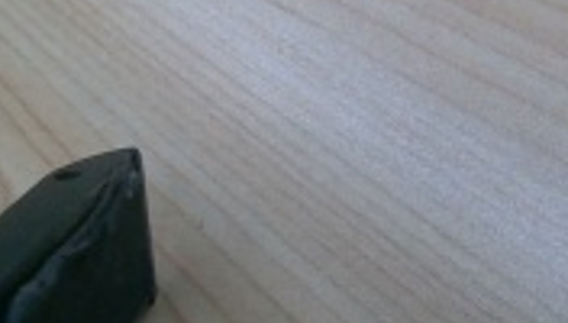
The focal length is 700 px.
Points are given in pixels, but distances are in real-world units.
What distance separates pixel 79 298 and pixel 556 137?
0.08 m

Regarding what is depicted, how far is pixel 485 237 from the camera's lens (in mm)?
106

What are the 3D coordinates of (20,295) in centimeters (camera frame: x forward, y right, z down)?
(6.3, -2.2, 1.1)

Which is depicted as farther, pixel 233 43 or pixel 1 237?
pixel 233 43

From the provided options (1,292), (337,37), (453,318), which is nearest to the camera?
(1,292)

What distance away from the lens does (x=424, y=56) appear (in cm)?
11.9

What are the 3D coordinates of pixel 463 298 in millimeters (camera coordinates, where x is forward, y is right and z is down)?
(102, 27, 20)

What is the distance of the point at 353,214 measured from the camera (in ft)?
0.36

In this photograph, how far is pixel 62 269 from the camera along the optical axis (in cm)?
6.9

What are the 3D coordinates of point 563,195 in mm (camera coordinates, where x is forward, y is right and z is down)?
(107, 44, 5)

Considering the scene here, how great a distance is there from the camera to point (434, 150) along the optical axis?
112 millimetres

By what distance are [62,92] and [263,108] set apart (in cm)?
3.4

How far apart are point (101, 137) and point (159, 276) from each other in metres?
0.03

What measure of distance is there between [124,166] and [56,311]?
2.2 centimetres

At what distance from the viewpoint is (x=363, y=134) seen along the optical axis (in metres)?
0.12

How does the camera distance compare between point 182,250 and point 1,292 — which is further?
point 182,250

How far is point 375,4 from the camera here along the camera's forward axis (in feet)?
0.41

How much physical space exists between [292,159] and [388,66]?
0.93 inches

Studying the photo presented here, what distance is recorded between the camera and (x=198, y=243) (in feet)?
0.36

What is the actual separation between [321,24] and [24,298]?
0.08 meters

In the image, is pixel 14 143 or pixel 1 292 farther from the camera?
pixel 14 143

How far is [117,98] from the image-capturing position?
12.2 cm

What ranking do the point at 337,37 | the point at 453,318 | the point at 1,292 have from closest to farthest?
1. the point at 1,292
2. the point at 453,318
3. the point at 337,37
